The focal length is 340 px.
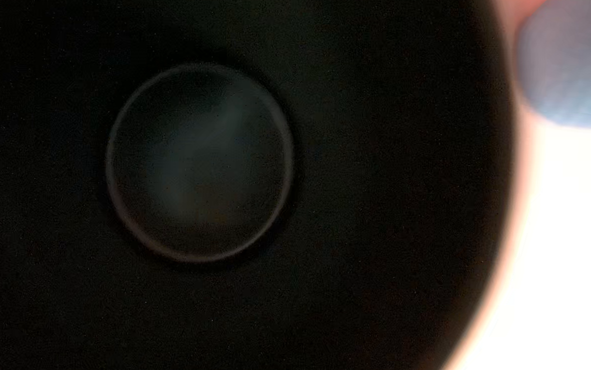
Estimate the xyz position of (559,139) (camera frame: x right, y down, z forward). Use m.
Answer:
(0.104, -0.017, 0.164)

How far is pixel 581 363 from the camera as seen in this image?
167 mm

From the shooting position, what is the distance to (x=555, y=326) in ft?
0.539

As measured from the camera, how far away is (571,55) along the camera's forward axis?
0.140 meters

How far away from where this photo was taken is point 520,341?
161 millimetres

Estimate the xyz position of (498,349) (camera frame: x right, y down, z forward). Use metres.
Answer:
(0.080, 0.063, 0.159)

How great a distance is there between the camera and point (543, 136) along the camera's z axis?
0.532 feet

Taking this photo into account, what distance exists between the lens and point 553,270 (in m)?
0.164

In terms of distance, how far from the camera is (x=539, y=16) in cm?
15.5

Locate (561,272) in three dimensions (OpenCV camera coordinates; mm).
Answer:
(105, 33, 165)

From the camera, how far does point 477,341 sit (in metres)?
0.156

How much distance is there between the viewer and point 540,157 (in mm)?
162
